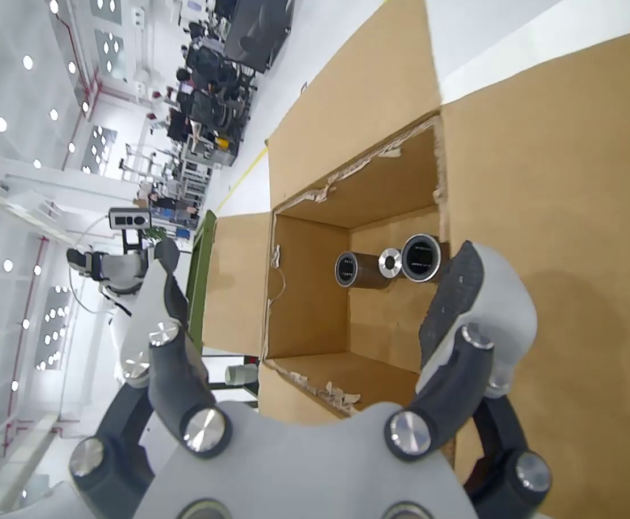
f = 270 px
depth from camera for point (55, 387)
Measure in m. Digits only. 4.748
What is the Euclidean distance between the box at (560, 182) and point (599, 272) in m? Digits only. 0.043
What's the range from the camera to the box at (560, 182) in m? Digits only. 0.114
